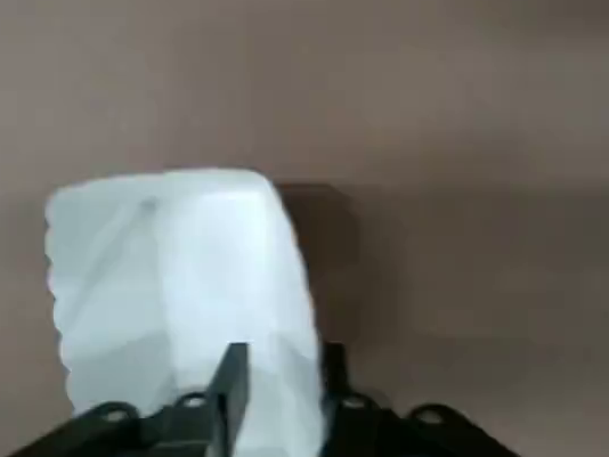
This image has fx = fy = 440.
point (308,57) to point (131,321) dist (cm) = 11.7
viewer distance to point (583,40) (cm) = 15.7
depth reading for point (131,321) (cm) = 16.0
point (308,57) distance from lens (cm) = 16.5
estimated depth of point (527,352) (cm) = 17.5
line length point (583,40) to point (56,71) (cm) = 20.0
point (236,123) depth (from camera) (cm) = 17.1
